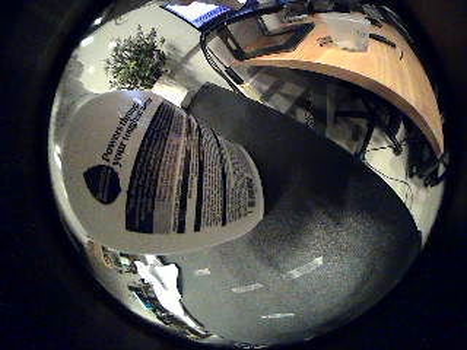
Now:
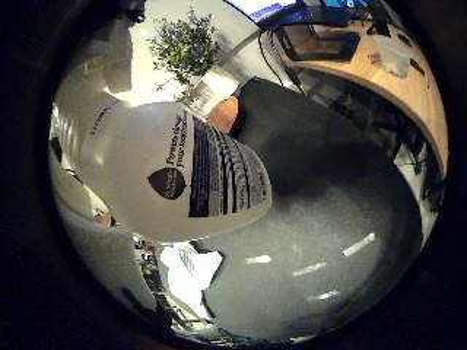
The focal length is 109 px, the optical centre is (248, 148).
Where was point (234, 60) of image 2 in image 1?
[186, 68]
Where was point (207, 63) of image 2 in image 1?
[155, 75]
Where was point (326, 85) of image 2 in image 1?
[287, 82]
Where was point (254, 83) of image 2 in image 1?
[206, 89]
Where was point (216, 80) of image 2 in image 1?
[165, 91]
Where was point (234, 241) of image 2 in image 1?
[182, 254]
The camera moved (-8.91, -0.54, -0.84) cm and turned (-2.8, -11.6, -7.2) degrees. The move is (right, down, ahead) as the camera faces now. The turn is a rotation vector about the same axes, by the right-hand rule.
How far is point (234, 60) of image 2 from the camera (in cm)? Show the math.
Same point in image 1: (186, 68)
Lens distortion: too large to triangulate
Depth ≈ 42.5 cm
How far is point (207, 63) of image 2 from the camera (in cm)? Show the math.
Same point in image 1: (155, 75)
Lens distortion: too large to triangulate
Depth ≈ 30.0 cm
